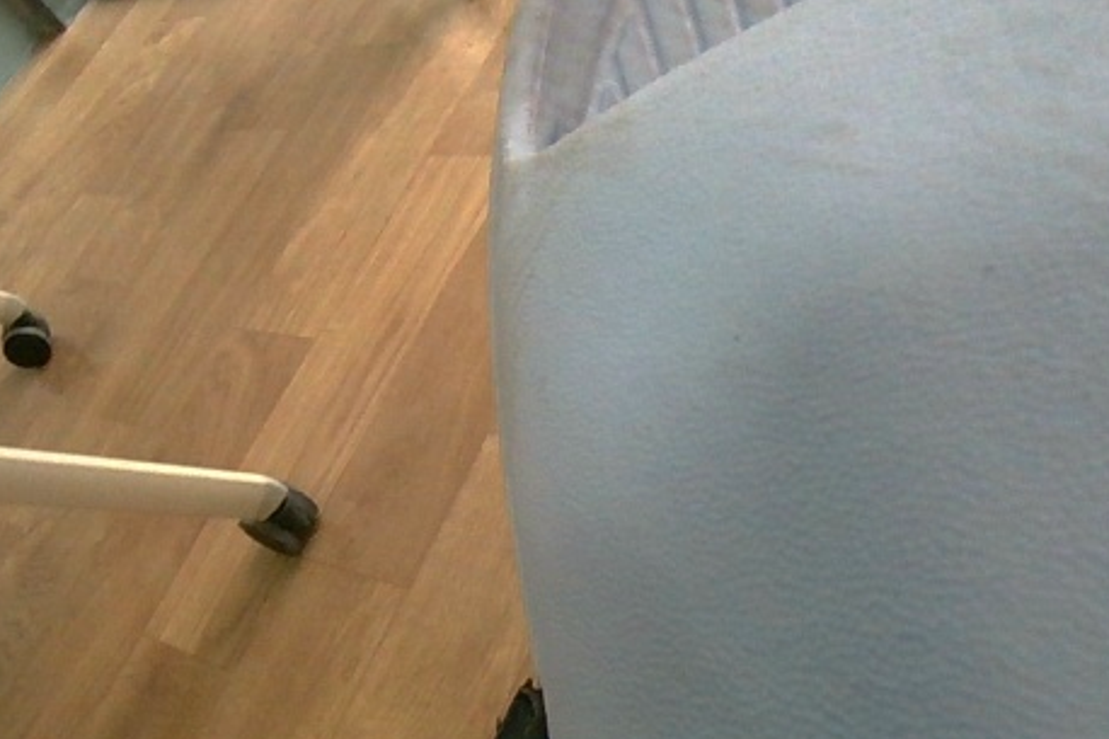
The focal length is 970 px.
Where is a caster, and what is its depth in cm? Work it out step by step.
Position in the image: (284, 531)
Endpoints: (264, 544), (309, 499)
Apparent size = sqrt((309 - 264)^2 + (544 - 499)^2) = 64 px
Actual size ≈ 4.7 cm
Distance = focal length * actual size / apparent size = 970 * 4.7 / 64 = 71.2 cm
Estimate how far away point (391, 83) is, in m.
1.080
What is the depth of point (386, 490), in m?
0.766
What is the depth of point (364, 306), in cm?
88.7
